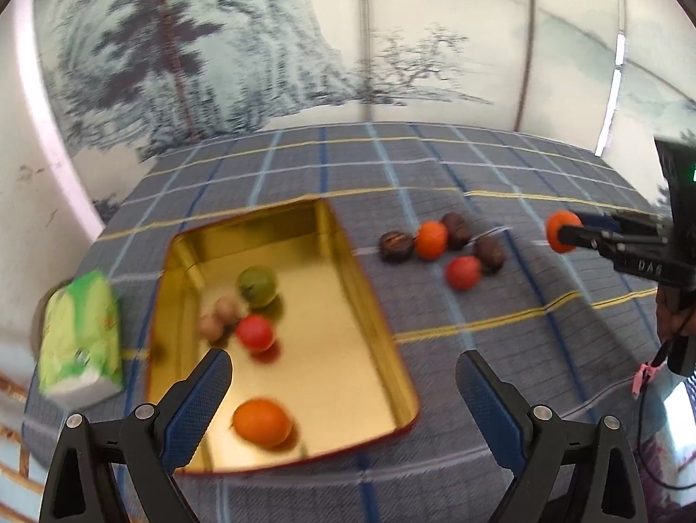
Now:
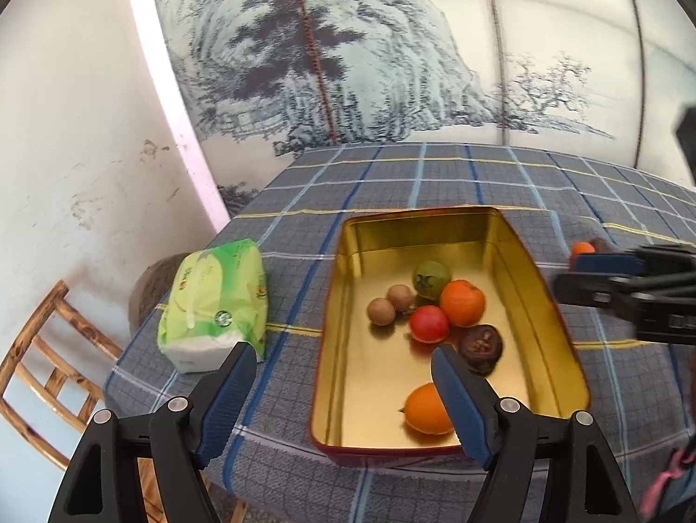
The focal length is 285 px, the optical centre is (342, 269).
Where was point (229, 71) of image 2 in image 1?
[93, 80]
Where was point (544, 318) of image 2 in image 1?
[373, 315]
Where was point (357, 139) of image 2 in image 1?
[216, 134]
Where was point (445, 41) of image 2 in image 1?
[306, 23]
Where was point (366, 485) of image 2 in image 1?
[224, 497]
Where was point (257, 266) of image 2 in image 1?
[104, 297]
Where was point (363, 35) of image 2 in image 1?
[221, 26]
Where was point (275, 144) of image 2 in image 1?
[138, 150]
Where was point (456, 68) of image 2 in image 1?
[316, 49]
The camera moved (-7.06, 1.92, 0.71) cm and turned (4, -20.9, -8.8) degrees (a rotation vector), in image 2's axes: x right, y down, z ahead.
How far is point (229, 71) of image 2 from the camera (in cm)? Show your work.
In image 1: (93, 80)
Lens distortion: too large to triangulate
Depth by eye ≈ 65.9 cm
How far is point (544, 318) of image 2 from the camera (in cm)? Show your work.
In image 1: (373, 315)
Lens distortion: too large to triangulate
Depth by eye ≈ 18.6 cm
